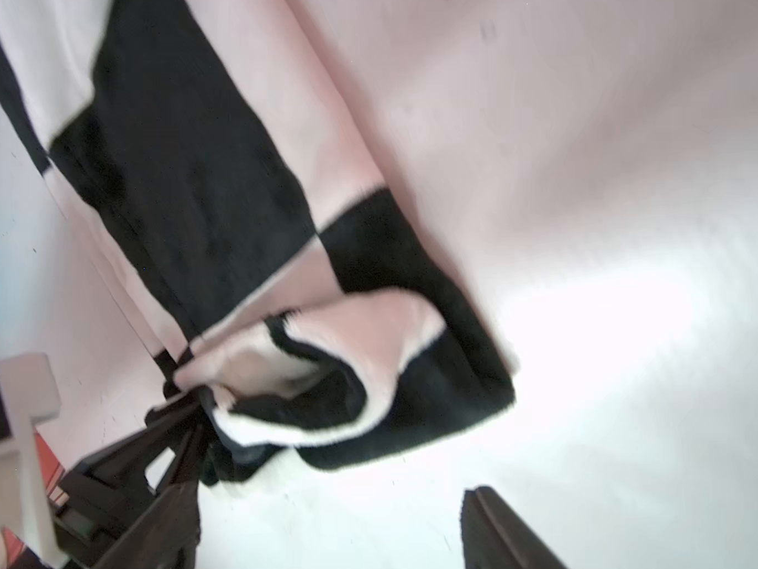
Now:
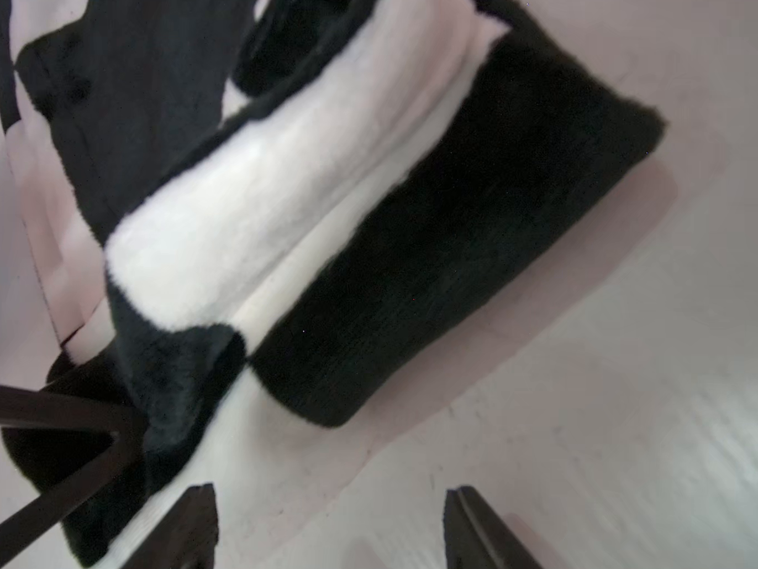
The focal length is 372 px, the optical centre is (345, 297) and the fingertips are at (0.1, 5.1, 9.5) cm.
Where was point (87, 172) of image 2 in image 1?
[142, 258]
